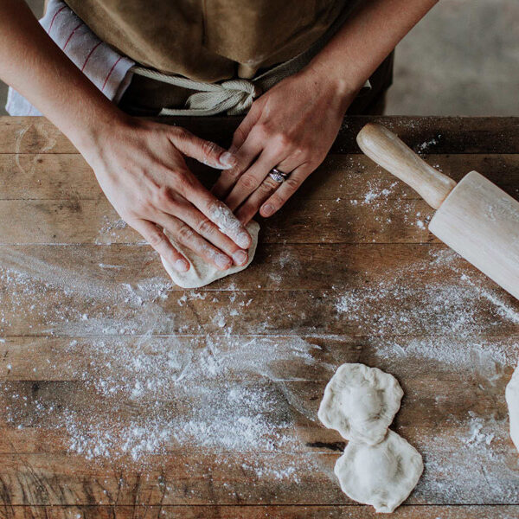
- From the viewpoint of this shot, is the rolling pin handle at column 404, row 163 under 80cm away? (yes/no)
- Yes.
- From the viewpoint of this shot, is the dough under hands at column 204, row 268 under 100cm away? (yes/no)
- Yes.
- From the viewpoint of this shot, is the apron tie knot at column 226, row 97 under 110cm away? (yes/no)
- Yes.
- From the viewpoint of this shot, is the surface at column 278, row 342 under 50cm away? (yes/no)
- No.
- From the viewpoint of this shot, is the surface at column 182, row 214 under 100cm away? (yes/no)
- Yes.
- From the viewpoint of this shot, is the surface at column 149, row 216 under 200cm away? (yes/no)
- Yes.
